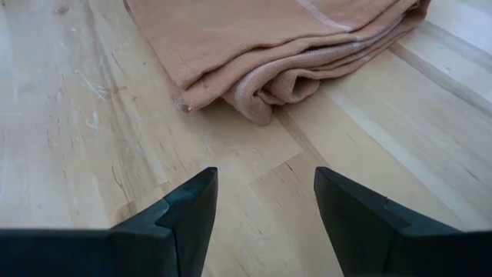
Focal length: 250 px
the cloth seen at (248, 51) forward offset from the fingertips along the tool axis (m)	0.10
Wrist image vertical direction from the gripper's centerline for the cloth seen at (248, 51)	up
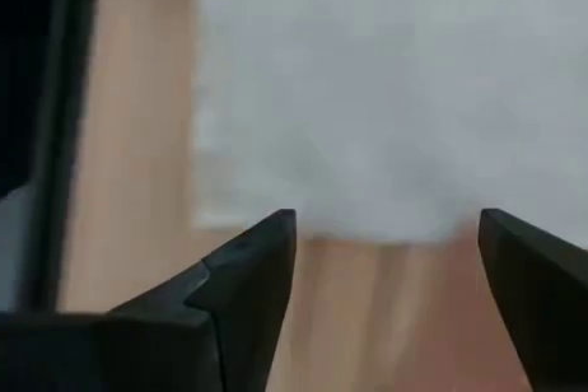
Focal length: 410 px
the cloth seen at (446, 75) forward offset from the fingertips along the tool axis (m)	0.06
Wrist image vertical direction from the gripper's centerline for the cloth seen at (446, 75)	up
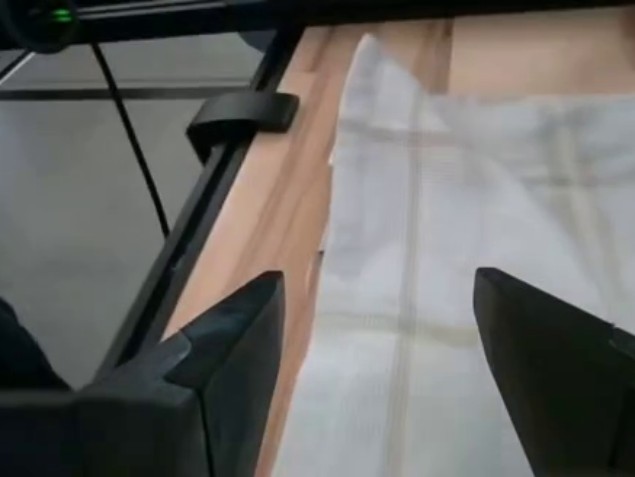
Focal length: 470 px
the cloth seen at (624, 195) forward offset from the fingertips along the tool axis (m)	0.08
